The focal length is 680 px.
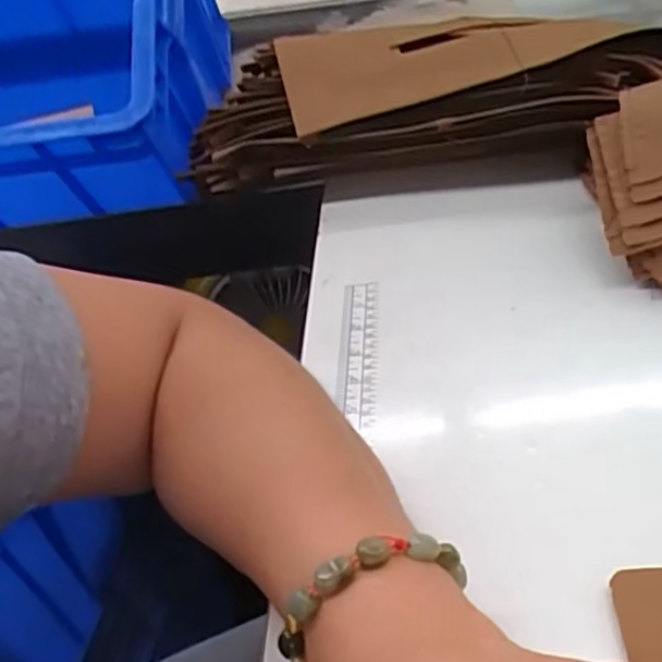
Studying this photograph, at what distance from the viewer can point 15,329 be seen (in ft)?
0.907

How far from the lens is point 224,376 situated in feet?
0.998

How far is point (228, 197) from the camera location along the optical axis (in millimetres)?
623

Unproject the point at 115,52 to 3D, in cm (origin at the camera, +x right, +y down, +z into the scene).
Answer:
(-21.8, -29.0, 86.0)

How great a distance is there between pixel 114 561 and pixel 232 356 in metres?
0.655

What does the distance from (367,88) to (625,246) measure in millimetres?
245

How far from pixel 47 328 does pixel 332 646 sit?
0.535ft

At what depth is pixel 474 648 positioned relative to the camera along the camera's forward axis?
19.3cm

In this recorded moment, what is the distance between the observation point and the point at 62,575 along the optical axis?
0.678 meters

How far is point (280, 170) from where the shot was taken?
1.845ft

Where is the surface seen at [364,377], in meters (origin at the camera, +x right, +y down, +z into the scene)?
(0.022, 0.029, 0.396)

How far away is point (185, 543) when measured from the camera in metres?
0.872

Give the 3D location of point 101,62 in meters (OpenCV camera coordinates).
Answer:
(-0.236, -0.282, 0.870)

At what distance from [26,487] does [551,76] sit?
0.451m

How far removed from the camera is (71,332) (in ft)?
0.953

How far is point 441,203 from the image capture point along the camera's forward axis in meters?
0.548

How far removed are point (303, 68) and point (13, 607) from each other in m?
0.513
